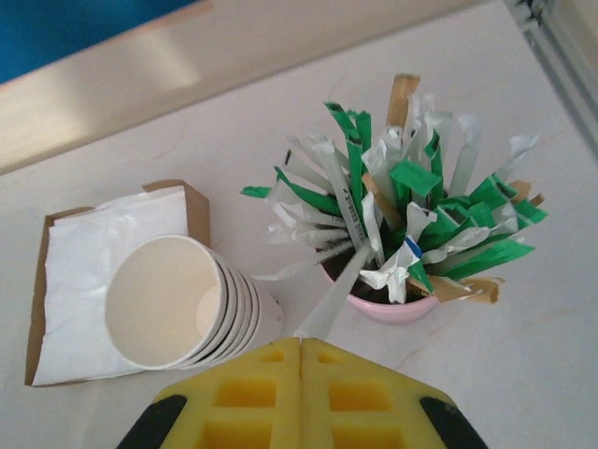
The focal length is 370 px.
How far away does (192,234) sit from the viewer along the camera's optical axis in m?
0.422

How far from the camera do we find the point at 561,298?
1.127 ft

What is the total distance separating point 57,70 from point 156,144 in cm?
14.6

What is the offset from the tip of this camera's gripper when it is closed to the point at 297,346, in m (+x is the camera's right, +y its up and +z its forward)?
(-0.001, 0.006, -0.010)

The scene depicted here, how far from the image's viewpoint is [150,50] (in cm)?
46.2

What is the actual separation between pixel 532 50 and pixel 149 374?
23.33 inches

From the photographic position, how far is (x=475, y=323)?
0.356m

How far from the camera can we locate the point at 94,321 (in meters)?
0.421

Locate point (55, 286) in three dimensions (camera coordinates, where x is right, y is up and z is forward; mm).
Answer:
(-296, -76, 446)

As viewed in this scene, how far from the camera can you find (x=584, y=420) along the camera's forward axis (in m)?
0.312

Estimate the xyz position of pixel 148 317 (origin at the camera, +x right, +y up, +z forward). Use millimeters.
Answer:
(-112, -70, 274)

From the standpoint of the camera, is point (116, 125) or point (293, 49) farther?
point (116, 125)

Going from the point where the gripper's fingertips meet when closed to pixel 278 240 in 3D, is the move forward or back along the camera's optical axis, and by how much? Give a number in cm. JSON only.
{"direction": "forward", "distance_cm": 10.9}

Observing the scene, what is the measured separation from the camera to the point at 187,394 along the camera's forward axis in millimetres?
64

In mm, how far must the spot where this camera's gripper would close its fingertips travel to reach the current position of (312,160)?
152

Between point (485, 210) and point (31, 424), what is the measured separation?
0.559 meters

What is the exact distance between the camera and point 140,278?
26.8cm

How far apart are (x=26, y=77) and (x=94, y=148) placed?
0.416 ft

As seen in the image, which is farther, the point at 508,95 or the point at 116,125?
the point at 116,125

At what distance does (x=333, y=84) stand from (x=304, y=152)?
29.7cm

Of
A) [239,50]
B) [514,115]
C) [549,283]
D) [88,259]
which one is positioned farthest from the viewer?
[239,50]

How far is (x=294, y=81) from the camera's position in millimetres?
504

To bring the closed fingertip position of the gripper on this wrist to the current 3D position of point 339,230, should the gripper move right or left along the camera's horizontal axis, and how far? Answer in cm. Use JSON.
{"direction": "right", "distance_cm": 3.0}

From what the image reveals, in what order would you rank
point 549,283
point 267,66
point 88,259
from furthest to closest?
point 267,66 → point 88,259 → point 549,283

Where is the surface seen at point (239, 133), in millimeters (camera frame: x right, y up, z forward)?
(-79, 125, 502)

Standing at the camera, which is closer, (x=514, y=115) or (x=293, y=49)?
(x=514, y=115)

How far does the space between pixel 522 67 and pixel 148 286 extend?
46.7 cm
